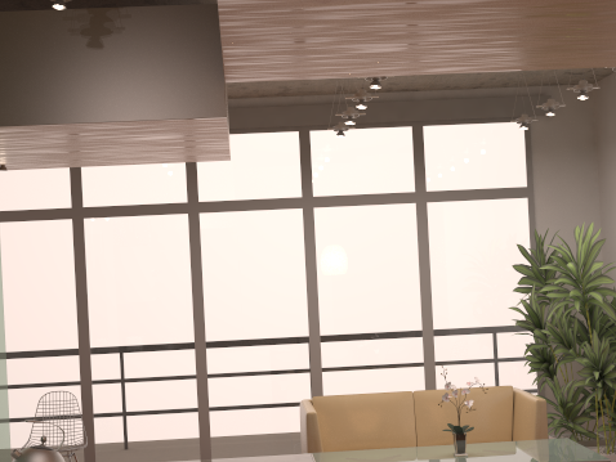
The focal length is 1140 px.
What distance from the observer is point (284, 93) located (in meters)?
10.0

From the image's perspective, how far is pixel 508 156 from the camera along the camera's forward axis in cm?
1030

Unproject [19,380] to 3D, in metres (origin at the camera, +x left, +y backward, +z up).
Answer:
(2.54, -9.97, -1.32)

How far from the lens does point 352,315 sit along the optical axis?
10.2 metres

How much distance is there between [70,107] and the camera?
5.70 m

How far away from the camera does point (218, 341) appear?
33.1 ft

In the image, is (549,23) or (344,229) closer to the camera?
(549,23)

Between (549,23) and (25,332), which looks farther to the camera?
(25,332)

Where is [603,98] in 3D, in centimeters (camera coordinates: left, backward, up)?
(-261, -1009, 117)

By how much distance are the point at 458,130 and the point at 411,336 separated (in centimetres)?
190

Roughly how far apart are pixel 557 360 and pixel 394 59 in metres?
4.84

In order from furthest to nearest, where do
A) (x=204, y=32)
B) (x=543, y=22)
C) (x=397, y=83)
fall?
(x=397, y=83), (x=204, y=32), (x=543, y=22)

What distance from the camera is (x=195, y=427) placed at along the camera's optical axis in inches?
395

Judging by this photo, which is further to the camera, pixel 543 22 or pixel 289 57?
pixel 289 57

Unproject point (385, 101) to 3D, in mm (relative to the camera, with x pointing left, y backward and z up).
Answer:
(-700, -10254, 1164)

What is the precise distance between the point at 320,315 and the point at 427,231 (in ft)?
4.03

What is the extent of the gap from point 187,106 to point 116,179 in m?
4.48

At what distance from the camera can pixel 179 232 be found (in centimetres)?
1010

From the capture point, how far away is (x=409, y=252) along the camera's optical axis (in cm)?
1021

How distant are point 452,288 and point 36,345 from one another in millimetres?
3733

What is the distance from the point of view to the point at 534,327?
9422 mm

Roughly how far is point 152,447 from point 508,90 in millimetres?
4516

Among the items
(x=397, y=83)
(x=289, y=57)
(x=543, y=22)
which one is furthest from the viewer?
(x=397, y=83)
